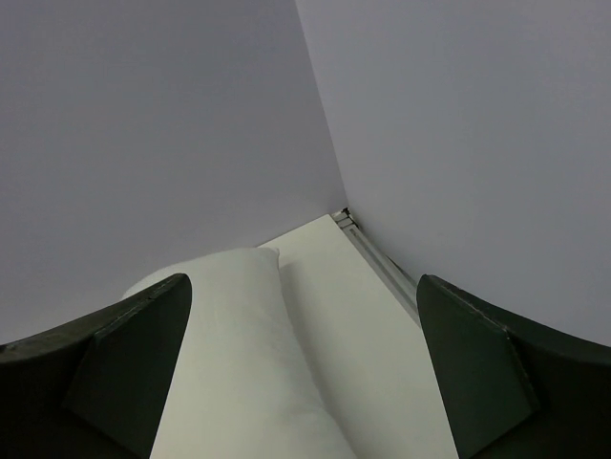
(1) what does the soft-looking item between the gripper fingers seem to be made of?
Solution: white fabric, probably with soft filling
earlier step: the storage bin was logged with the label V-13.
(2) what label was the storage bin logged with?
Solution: the storage bin was logged as V-13.
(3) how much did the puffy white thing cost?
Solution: i can't tell its price from a photo.
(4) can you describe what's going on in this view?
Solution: two dark gripper fingers reach in from the lower left and right corners. between them is a puffy white item resting on a flat white surface, tucked into a corner where two plain grey walls meet. the scene is fairly dim.
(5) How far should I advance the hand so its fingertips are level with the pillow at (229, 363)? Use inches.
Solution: 3.6 in.
